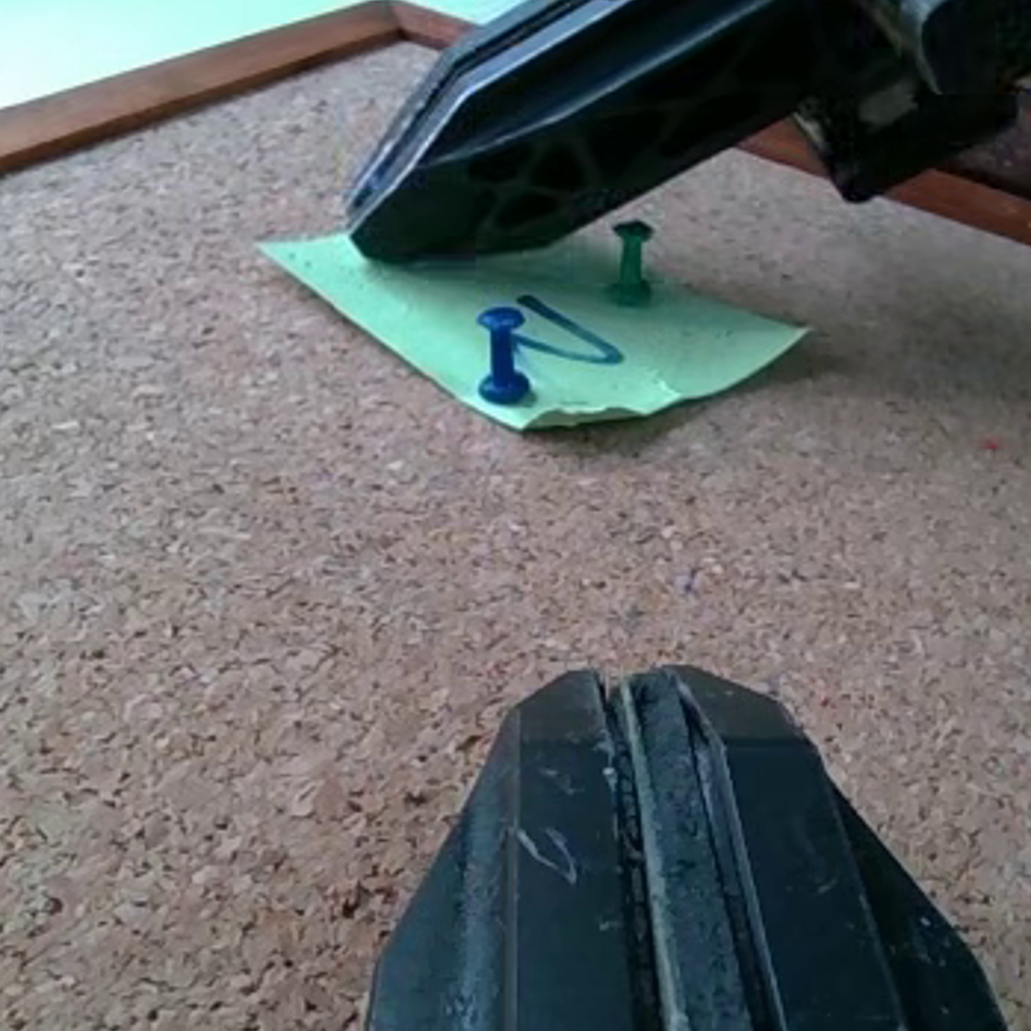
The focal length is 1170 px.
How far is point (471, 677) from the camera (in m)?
0.127
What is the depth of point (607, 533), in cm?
15.0
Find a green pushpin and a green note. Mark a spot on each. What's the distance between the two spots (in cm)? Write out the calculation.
Green pushpin: at (630, 288), depth ≈ 19.6 cm
Green note: at (598, 361), depth ≈ 18.0 cm
Gap across the image ≈ 1.7 cm
Depth gap = 19.6 − 18.0 = 1.6 cm
Straight-line distance = √(gap across the image² + depth gap²) = √(1.7² + 1.6²) = 2.3 cm
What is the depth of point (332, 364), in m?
0.170
